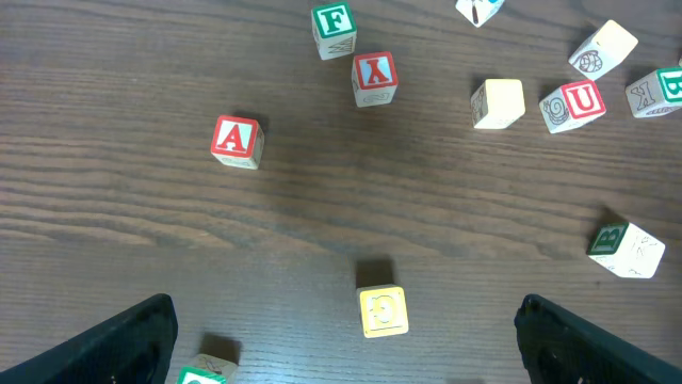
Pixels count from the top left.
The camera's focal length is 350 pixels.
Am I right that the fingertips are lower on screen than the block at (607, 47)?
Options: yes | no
yes
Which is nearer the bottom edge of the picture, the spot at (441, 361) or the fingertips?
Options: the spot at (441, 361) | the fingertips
the spot at (441, 361)
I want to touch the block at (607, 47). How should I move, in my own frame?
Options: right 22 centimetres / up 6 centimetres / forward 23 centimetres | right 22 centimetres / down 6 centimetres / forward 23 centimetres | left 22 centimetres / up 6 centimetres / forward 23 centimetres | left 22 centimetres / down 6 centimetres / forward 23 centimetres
right 22 centimetres / up 6 centimetres / forward 23 centimetres
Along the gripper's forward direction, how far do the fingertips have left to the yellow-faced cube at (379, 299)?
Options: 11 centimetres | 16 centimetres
11 centimetres
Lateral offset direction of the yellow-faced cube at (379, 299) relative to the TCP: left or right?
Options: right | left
right
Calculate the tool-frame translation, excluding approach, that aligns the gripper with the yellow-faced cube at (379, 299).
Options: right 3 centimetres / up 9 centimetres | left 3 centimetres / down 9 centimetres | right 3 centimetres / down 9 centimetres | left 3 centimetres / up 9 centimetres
right 3 centimetres / down 9 centimetres
